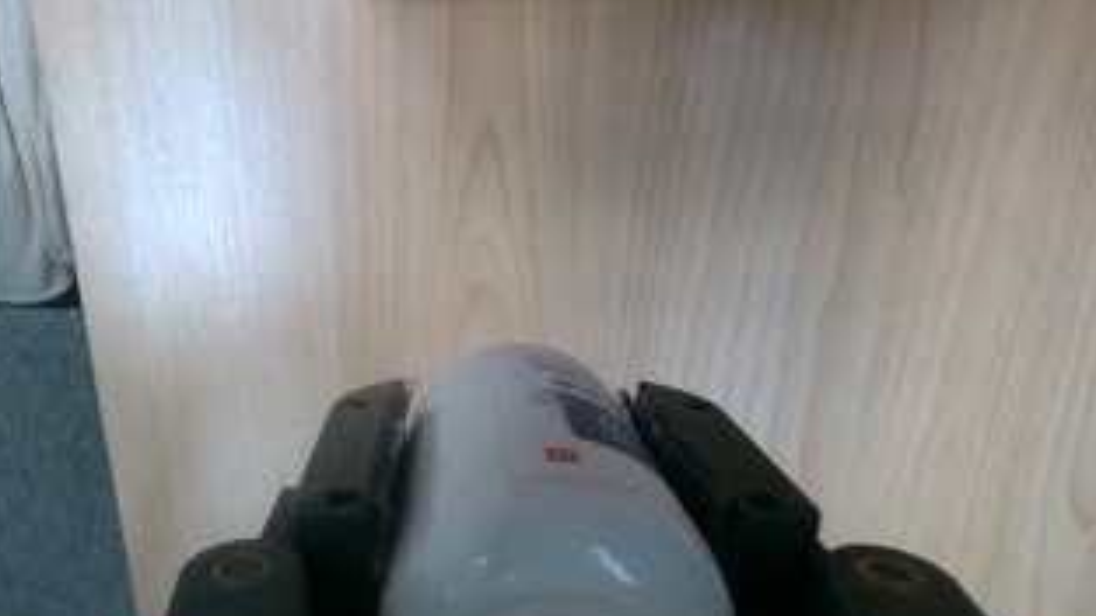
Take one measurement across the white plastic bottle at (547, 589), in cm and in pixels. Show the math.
Physical span: about 3.1 cm
Endpoints: (386, 589), (723, 589)
Span in the image = 723 - 386 = 337 px
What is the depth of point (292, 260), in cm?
23.7
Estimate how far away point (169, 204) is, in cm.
22.9
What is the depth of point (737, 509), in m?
0.073
